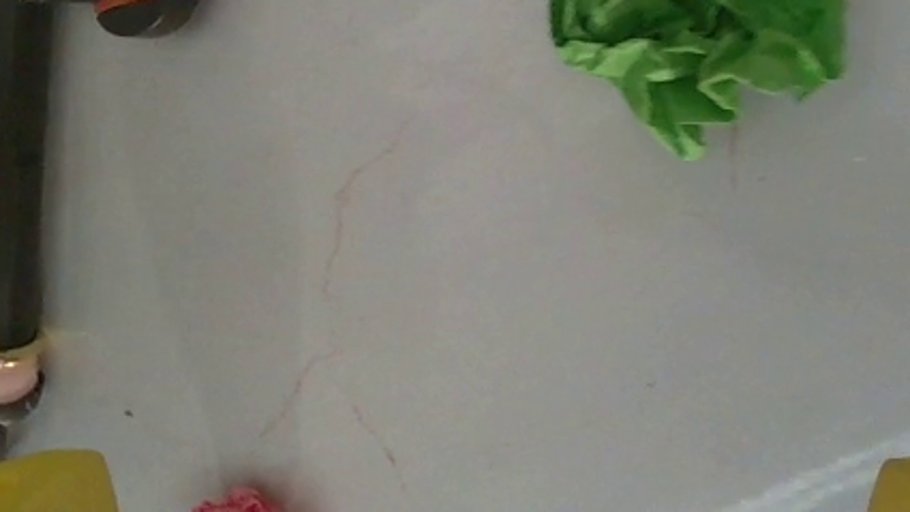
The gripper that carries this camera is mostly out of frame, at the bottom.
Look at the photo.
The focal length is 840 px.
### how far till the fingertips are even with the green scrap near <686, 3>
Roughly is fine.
11 cm

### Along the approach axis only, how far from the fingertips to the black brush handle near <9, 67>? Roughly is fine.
16 cm

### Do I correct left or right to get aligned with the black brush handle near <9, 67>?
left

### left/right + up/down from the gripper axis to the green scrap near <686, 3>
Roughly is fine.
4 cm to the right and 3 cm up

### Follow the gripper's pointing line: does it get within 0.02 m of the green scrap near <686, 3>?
no

